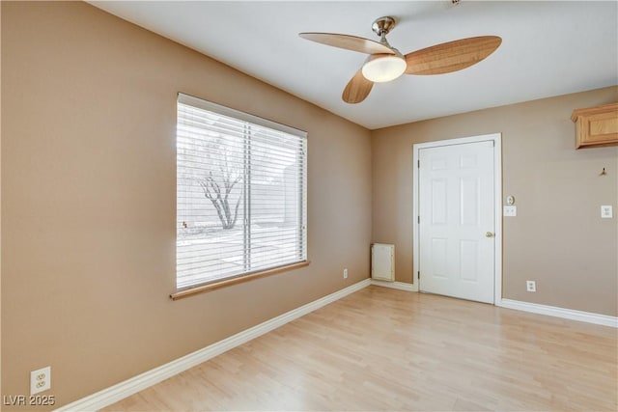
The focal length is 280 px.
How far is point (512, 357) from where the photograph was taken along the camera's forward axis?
7.68 ft

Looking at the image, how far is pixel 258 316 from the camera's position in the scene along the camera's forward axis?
9.05 feet

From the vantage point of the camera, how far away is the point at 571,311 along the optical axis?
313cm

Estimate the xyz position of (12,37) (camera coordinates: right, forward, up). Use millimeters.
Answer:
(-1553, 1476, 884)

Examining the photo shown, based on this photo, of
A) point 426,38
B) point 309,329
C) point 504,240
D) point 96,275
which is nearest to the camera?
point 96,275

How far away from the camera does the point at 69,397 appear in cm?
166

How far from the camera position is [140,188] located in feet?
6.42

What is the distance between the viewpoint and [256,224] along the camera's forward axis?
109 inches

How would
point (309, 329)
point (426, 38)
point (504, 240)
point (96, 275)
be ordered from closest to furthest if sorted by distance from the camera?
1. point (96, 275)
2. point (426, 38)
3. point (309, 329)
4. point (504, 240)

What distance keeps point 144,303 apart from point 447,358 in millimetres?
2395

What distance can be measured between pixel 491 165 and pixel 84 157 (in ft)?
13.6

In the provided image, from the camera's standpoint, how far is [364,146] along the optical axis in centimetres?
447

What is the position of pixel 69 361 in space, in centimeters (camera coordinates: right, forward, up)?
(-141, 166, -91)

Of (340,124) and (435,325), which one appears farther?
(340,124)

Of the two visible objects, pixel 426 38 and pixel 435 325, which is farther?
pixel 435 325

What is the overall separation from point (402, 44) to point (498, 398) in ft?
8.46

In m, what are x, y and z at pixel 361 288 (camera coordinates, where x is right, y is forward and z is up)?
(0.81, 4.33, -1.27)

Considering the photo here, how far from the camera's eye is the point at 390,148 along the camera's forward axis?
14.6 feet

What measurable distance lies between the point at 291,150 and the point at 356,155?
1.46 m

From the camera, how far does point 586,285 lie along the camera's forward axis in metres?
3.06

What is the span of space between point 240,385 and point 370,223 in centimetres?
316

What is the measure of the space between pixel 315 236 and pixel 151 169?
2.00 metres

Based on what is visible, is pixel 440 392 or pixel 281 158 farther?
pixel 281 158
